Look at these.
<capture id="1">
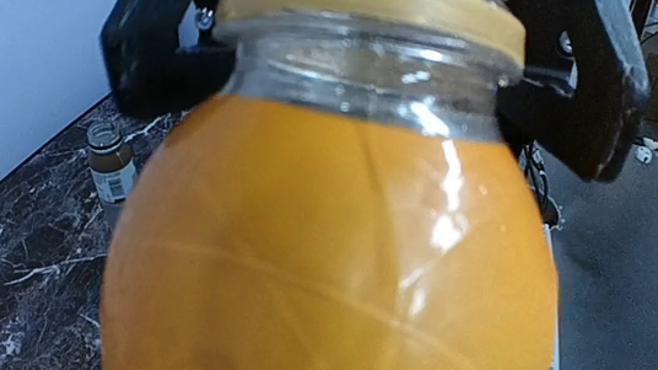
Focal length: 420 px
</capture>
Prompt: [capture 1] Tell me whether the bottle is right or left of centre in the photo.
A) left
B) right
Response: A) left

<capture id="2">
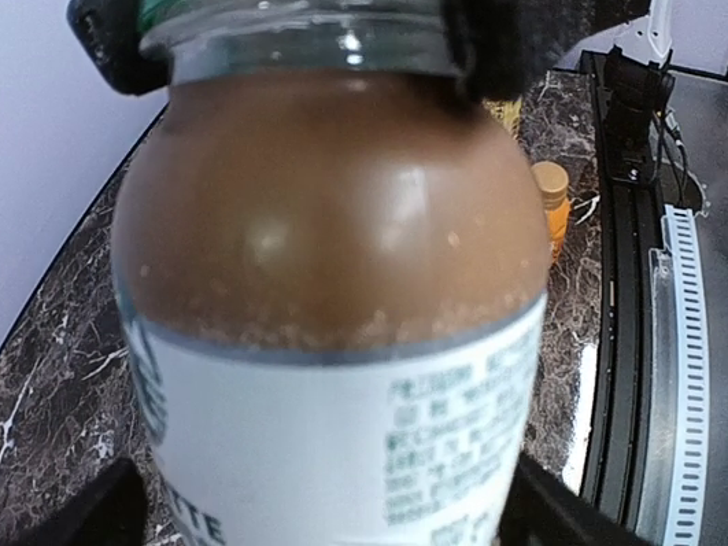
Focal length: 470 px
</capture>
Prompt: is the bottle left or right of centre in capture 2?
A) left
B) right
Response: B) right

